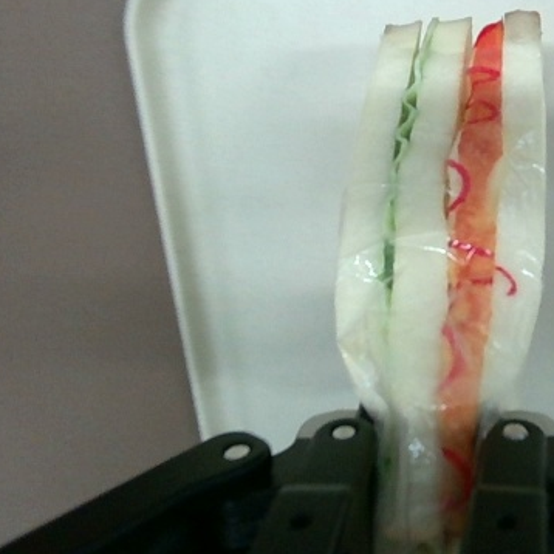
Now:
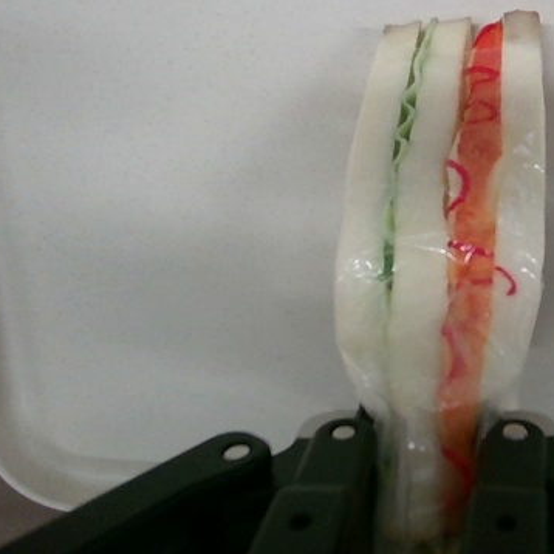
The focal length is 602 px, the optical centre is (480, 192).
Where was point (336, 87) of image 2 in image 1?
hidden
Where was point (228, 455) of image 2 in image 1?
on the gripper
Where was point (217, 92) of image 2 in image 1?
hidden
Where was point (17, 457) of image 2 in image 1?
hidden
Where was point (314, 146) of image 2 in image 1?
hidden
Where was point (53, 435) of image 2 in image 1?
hidden
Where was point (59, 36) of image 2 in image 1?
[270, 131]
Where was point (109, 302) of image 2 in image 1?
[307, 345]
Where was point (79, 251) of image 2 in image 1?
[283, 305]
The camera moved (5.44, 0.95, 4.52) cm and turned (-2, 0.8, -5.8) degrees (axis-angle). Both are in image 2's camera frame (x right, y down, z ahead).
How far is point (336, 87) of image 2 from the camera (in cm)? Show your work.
Match in image 1: hidden, so can't triangulate
Estimated depth ≈ 20.4 cm
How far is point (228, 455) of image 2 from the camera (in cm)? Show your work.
Match in image 1: it moves with the camera, so can't triangulate
Estimated depth ≈ 11.0 cm
